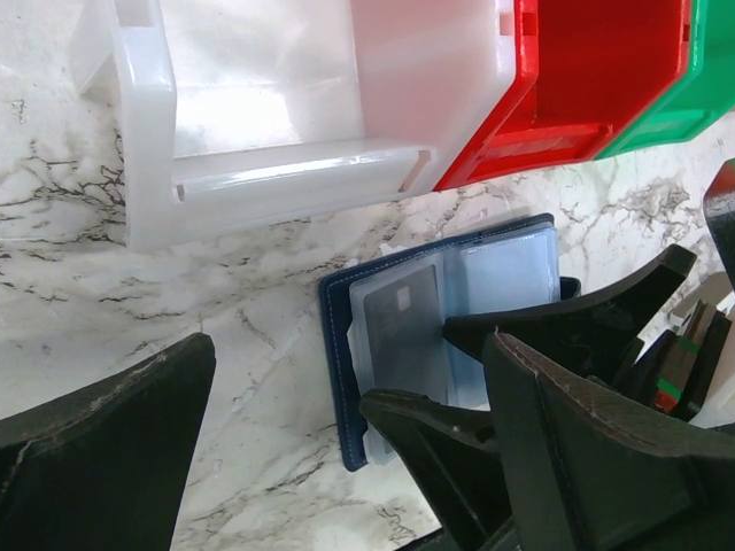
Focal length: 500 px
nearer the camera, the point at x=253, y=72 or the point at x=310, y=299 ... the point at x=253, y=72
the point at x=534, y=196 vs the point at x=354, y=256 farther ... the point at x=534, y=196
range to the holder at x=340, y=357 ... 23.4 centimeters
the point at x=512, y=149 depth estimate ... 22.6 centimeters
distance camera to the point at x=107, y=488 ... 8.8 centimeters
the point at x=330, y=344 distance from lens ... 23.2 centimeters
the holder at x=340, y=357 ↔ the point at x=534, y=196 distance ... 16.0 centimeters
